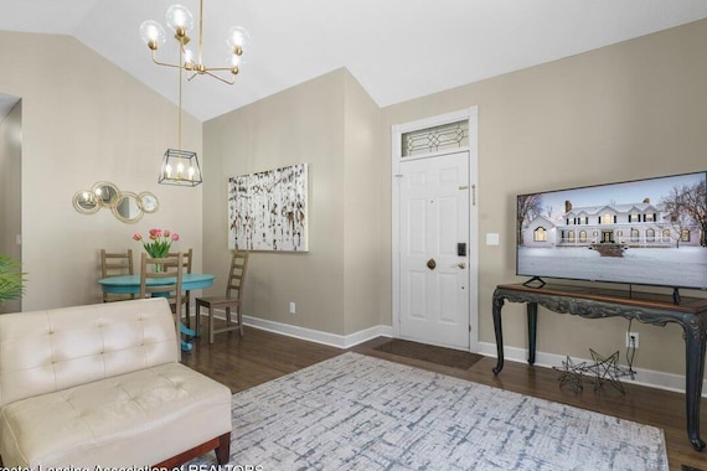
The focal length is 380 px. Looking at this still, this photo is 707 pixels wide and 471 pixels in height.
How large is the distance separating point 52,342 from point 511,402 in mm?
2874

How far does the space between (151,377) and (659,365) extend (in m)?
3.60

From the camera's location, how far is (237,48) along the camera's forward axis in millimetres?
2784

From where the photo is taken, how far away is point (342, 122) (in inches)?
162

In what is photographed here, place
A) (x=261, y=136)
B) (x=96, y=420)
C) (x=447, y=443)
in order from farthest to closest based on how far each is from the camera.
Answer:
(x=261, y=136), (x=447, y=443), (x=96, y=420)

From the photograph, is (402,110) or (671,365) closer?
(671,365)

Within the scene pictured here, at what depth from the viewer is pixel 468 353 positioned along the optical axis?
390cm

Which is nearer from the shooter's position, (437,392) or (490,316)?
(437,392)

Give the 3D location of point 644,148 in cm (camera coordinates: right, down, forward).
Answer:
(230, -69, 307)

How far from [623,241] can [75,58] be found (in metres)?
6.11

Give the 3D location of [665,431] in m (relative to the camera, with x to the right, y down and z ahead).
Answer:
(1.88, 1.19, 2.37)

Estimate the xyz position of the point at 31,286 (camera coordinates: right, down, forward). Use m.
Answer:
(-3.73, 0.59, 4.30)

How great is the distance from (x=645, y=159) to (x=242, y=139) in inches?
178

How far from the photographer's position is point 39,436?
1.44 meters

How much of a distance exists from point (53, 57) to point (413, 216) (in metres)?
4.70

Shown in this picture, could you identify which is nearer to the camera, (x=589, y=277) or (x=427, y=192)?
(x=589, y=277)

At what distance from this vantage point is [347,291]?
13.7ft

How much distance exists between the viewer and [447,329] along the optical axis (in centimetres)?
413

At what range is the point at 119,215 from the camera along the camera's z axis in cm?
503

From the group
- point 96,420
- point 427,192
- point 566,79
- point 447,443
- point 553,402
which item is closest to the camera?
point 96,420

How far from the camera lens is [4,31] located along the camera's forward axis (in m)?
4.06

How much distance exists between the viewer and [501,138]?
3.76 meters

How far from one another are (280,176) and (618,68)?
3523mm
